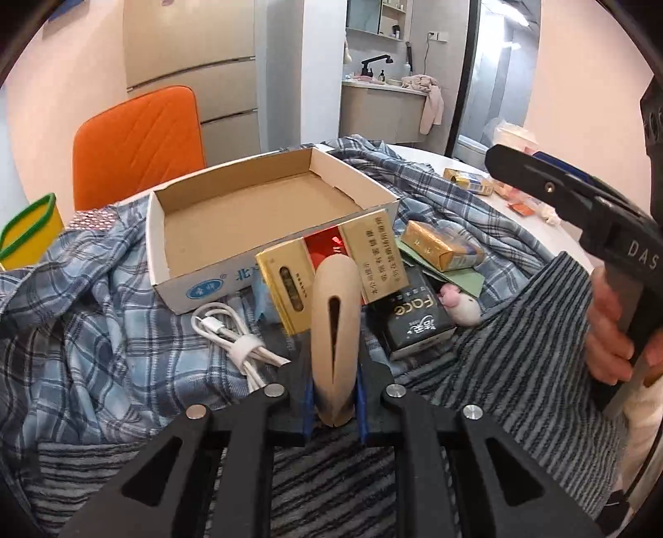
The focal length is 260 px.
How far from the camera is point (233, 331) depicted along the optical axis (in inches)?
7.17

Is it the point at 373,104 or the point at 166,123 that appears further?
the point at 373,104

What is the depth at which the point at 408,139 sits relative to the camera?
160.6 centimetres

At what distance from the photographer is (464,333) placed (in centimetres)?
17.1

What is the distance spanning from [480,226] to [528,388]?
0.227 metres

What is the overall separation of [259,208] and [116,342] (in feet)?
0.722

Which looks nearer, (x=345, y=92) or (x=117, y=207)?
(x=117, y=207)

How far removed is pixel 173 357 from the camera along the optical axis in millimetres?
157

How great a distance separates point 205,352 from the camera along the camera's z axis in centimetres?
16.5

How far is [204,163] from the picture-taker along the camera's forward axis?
415 mm

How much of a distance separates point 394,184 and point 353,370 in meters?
0.328

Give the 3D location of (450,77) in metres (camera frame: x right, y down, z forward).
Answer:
(0.917, -1.519, 1.332)

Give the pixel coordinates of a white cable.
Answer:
[236,339]

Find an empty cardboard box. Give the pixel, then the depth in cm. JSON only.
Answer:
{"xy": [265, 207], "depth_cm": 29.9}

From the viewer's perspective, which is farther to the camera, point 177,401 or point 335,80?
point 335,80

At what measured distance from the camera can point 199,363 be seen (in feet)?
0.506

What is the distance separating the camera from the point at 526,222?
340 mm

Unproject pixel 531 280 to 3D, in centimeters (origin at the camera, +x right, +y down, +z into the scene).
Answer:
(19.9, 0.4, 19.4)

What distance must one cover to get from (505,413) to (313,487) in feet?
0.360

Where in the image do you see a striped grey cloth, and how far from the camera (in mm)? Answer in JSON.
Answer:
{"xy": [518, 352], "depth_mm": 130}
